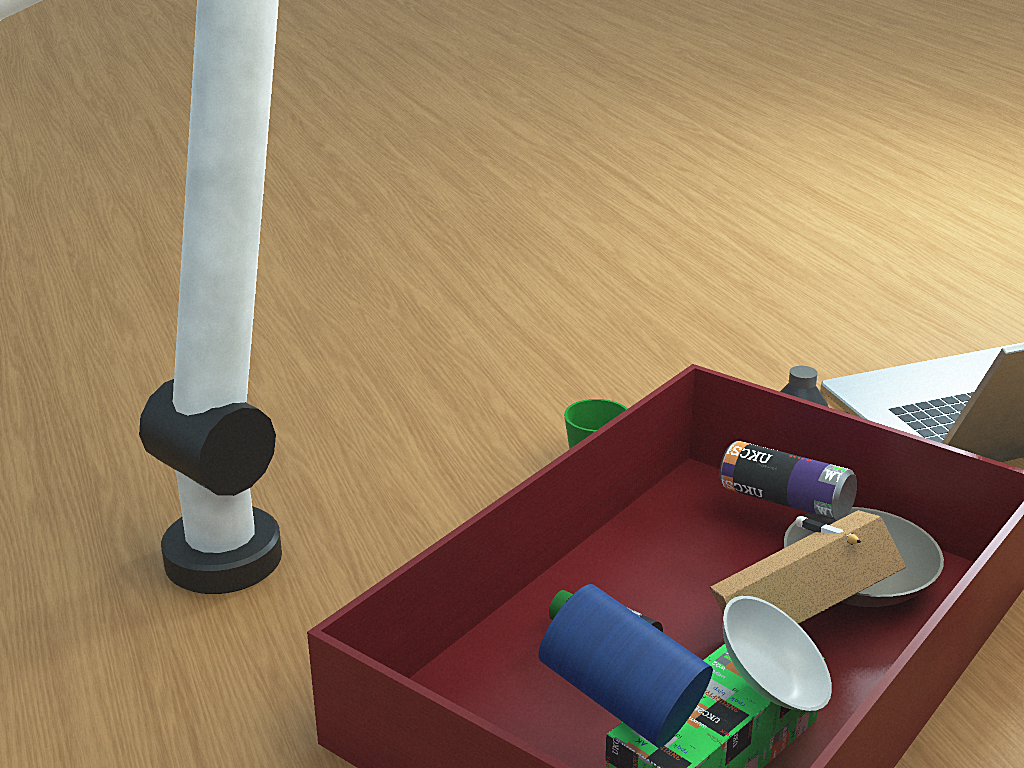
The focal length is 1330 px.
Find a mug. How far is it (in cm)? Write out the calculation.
Pixel: (625, 664)
Opposite edges: (556, 615), (692, 712)
Size in the image = sqrt((692 - 556)^2 + (712 - 615)^2) = 167 px
True size: about 12.5 cm
Distance from the camera = focal length * true size / size in the image = 1330 * 12.5 / 167 = 99.6 cm
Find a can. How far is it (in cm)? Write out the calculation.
Pixel: (788, 480)
Opposite edges: (721, 463), (854, 497)
Size in the image = sqrt((854 - 721)^2 + (497 - 463)^2) = 137 px
True size: about 13.9 cm
Distance from the camera = focal length * true size / size in the image = 1330 * 13.9 / 137 = 134.9 cm
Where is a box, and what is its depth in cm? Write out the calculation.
Pixel: (818, 569)
Opposite edges: (791, 545), (825, 609)
Size in the image = sqrt((825 - 791)^2 + (609 - 545)^2) = 72 px
True size: about 6.8 cm
Distance from the camera = focal length * true size / size in the image = 1330 * 6.8 / 72 = 125.6 cm
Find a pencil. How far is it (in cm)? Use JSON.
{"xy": [823, 528], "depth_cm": 124.3}
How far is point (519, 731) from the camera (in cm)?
114.5
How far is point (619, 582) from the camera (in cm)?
133.2
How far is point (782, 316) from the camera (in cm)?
188.9
